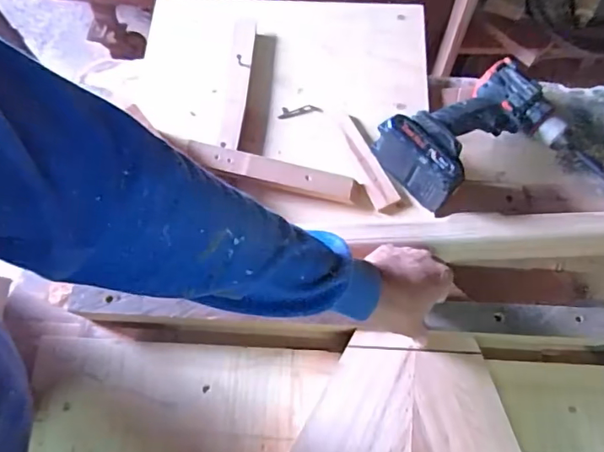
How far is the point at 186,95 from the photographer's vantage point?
2.311ft

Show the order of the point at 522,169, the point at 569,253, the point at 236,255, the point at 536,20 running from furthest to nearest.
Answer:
the point at 536,20 → the point at 522,169 → the point at 569,253 → the point at 236,255

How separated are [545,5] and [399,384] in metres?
1.105

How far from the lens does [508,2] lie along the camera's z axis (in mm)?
1201

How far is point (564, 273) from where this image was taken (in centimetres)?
62.0

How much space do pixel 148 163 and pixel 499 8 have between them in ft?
3.760

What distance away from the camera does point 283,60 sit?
73.4 cm

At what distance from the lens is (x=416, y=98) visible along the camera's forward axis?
714 mm

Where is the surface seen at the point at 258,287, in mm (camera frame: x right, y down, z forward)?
(-34, 48, 404)

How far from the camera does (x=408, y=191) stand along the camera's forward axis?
0.644 metres

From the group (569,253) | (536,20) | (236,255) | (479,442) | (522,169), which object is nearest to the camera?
(236,255)

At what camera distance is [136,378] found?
0.571 m

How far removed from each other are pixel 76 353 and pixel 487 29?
1.148m

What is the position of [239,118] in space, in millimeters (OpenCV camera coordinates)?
(-85, -146, 690)

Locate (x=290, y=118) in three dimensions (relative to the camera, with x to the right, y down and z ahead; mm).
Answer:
(-15, -146, 691)

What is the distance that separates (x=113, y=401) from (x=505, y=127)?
0.580 meters

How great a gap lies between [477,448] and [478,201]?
0.298 meters

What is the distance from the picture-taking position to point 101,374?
0.571 metres

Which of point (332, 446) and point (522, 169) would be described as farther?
point (522, 169)

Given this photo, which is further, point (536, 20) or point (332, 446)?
point (536, 20)

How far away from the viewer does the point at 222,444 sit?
547 millimetres

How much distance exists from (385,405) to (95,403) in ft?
1.035

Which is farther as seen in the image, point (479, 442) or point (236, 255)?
point (479, 442)
